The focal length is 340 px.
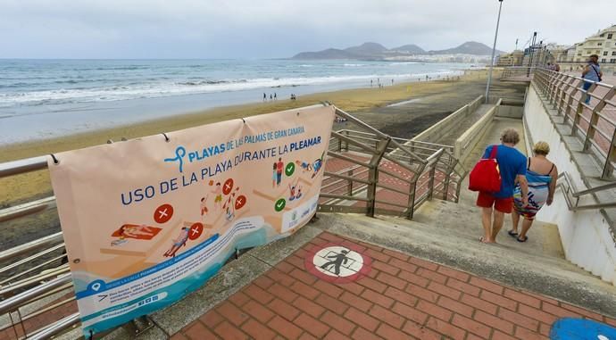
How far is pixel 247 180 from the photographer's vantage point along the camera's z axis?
2.71 metres

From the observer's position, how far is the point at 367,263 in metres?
3.12

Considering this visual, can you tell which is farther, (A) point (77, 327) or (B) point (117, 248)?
(A) point (77, 327)

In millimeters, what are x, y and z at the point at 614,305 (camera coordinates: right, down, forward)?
(2300, 1018, 2580)

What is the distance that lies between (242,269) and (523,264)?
8.36ft

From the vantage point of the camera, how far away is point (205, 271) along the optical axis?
258cm

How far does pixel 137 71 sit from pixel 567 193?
7511 cm

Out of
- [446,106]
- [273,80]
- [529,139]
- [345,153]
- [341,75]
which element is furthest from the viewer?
[341,75]

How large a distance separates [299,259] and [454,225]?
4010 mm

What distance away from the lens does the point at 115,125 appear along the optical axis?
66.5 feet

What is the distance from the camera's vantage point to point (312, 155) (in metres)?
3.31

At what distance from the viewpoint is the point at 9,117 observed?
74.5 feet

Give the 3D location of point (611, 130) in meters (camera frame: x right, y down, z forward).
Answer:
(6.54, -0.85, 7.41)

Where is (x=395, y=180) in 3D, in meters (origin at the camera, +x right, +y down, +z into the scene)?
(2.38, 0.29, 9.42)

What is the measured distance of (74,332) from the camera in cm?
223

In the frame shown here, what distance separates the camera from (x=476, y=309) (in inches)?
101

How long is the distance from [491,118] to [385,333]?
24083 millimetres

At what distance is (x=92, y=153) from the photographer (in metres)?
1.70

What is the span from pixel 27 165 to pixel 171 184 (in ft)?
2.24

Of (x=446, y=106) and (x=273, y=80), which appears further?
(x=273, y=80)

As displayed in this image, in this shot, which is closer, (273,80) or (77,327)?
(77,327)

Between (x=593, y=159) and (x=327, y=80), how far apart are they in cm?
5990

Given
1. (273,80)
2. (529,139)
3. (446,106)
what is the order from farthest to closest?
1. (273,80)
2. (446,106)
3. (529,139)
